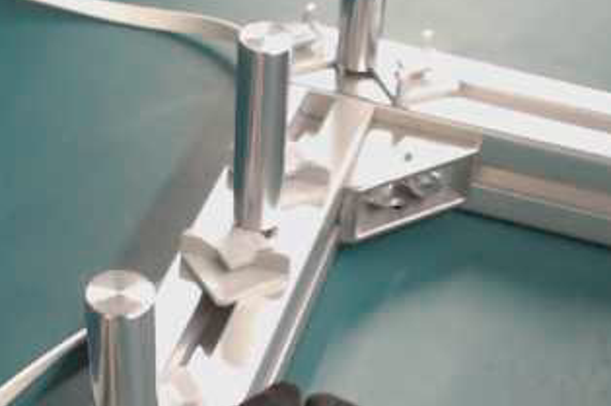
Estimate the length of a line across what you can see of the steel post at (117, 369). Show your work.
Physical size ~ 1.1 cm
Edges: (89, 370), (153, 369)
Size in pixels = sqrt((153 - 89)**2 + (370 - 369)**2) = 64 px
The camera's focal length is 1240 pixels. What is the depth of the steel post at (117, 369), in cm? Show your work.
Distance from the camera = focal length * physical size / size in pixels = 1240 * 1.1 / 64 = 21.3 cm
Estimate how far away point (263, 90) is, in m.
0.262
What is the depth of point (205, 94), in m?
0.376
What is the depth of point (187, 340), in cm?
27.3
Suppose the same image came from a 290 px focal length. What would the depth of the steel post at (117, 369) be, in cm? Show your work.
Distance from the camera = focal length * physical size / size in pixels = 290 * 1.1 / 64 = 5.0 cm
